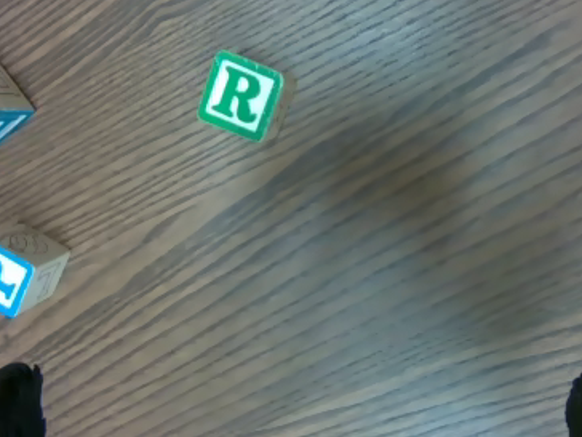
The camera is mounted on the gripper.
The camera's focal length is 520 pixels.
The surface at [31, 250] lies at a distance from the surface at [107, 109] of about 0.076m.
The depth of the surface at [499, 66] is 0.219m.
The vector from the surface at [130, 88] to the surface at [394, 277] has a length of 0.154m.
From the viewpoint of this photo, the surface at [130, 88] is 0.248m away.
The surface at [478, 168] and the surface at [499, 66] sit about 0.045m from each other.
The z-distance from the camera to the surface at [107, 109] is 0.252m.
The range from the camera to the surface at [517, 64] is 0.217m.
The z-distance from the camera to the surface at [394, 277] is 0.247m.
